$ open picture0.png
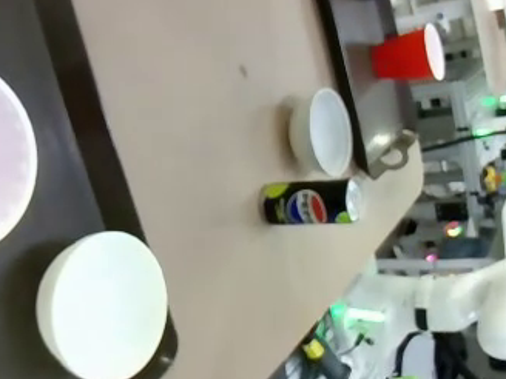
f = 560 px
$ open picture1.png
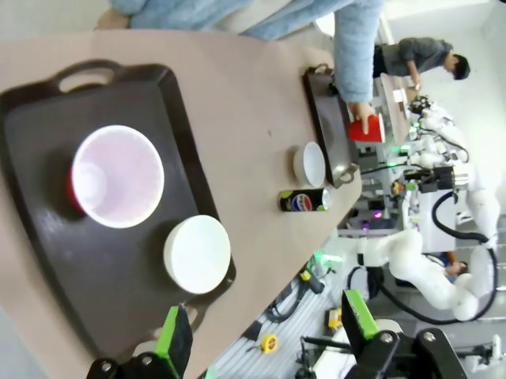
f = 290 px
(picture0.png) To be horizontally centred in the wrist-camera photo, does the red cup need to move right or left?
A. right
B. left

B

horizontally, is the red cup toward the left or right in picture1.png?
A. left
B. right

B

